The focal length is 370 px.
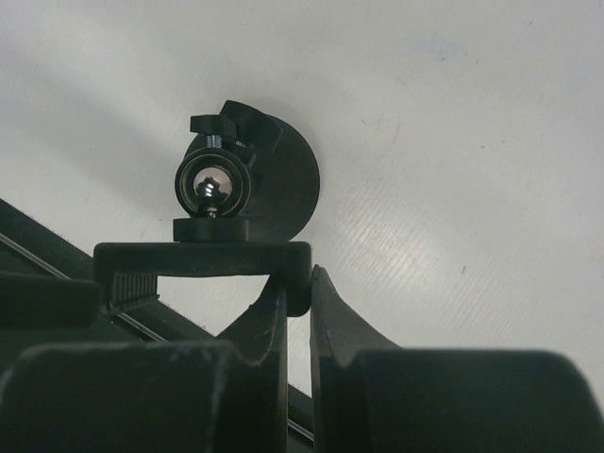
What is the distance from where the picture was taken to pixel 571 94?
0.951 ft

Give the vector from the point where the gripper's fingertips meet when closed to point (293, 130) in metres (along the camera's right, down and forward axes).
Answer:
(-0.007, -0.099, 0.149)

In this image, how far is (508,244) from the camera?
0.995ft

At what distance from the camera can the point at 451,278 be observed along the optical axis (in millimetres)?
309

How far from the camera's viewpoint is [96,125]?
314 mm

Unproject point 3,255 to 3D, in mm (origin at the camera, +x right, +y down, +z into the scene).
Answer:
(-270, 21, 328)

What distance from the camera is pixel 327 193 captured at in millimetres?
308

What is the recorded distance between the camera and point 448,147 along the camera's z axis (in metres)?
0.299

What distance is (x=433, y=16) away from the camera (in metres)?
0.291

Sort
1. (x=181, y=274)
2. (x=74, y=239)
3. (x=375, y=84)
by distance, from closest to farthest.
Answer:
(x=181, y=274)
(x=375, y=84)
(x=74, y=239)

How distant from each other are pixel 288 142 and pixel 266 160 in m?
0.023

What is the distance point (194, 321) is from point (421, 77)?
282 millimetres

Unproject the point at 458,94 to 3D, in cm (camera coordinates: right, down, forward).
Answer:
(12.5, -11.0, 29.5)

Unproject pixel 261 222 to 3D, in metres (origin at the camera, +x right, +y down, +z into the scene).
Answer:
(-0.034, -0.008, 0.305)

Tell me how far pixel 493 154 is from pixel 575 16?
0.120 m

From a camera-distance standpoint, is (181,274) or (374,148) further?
(374,148)

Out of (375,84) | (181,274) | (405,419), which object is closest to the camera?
(405,419)

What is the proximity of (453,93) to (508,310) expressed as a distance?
0.608 ft

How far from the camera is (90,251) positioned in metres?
0.325

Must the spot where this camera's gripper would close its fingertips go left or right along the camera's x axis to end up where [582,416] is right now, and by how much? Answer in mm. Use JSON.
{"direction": "right", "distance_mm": 25}

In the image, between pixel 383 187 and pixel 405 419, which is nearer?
pixel 405 419

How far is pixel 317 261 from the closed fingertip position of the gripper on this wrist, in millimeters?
165

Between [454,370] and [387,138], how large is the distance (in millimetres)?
288

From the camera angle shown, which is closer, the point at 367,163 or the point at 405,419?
the point at 405,419

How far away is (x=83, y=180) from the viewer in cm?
31.9

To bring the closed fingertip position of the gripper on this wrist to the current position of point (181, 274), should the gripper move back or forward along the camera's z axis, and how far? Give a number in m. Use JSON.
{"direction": "back", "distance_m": 0.027}

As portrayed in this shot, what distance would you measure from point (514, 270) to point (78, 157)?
385mm
